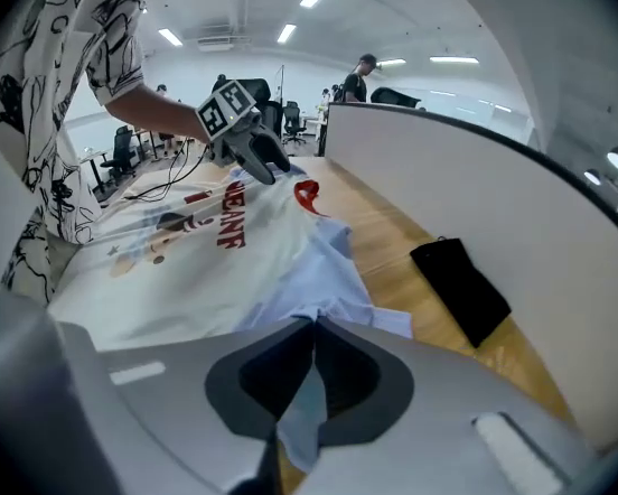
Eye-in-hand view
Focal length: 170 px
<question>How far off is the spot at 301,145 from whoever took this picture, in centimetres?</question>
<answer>roughly 418.9 centimetres</answer>
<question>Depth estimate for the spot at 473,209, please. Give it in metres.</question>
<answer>roughly 0.230 metres</answer>
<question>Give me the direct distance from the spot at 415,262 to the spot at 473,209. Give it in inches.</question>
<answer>roughly 6.0 inches</answer>
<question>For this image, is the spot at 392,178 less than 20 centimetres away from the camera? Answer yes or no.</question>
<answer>no</answer>
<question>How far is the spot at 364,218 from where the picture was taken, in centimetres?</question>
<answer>roughly 36.0 centimetres</answer>
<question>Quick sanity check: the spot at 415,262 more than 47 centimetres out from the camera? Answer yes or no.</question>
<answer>no</answer>
